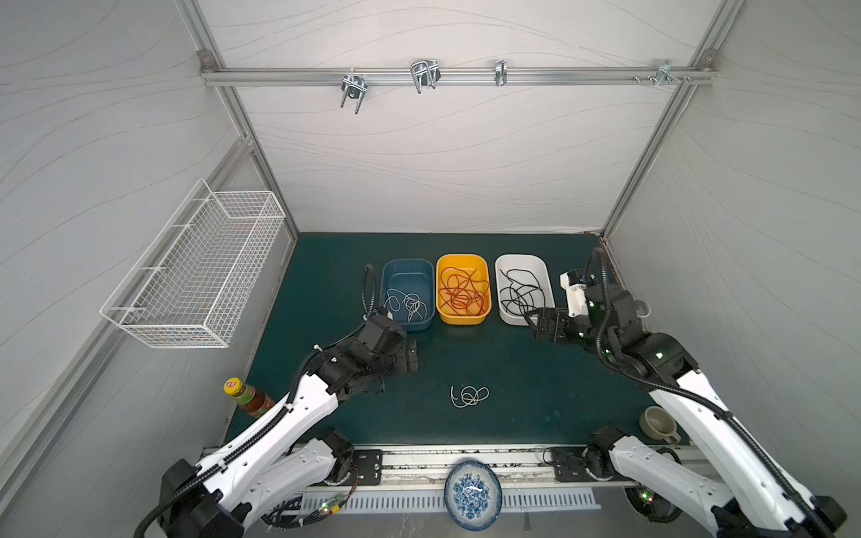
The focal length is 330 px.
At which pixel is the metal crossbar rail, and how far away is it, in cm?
(209, 77), 78.6 cm
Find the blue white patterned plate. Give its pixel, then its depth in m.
(472, 496), 0.709 m
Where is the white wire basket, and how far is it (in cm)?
(190, 288), 68.6 cm
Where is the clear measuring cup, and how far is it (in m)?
(639, 304), 0.823 m
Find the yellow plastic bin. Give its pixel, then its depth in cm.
(464, 282), 108.3 cm
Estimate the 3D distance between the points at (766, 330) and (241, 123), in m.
1.348
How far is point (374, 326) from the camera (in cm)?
58.9
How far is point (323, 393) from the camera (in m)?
0.498
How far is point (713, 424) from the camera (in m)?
0.428
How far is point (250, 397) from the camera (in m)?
0.722
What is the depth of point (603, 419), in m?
0.828
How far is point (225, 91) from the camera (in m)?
0.836
